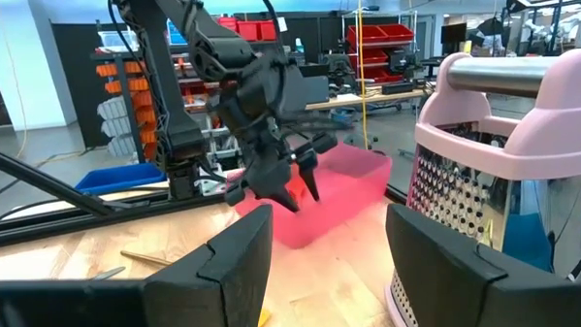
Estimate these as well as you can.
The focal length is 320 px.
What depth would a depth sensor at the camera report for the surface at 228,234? About 0.08 m.
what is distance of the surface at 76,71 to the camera About 3.62 m.
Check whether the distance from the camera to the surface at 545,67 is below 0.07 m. No.
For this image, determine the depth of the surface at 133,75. About 2.28 m.
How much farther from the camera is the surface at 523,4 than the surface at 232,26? About 1.96 m.
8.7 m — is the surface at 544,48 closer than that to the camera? Yes.
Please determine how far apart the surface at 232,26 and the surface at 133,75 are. About 0.86 m.
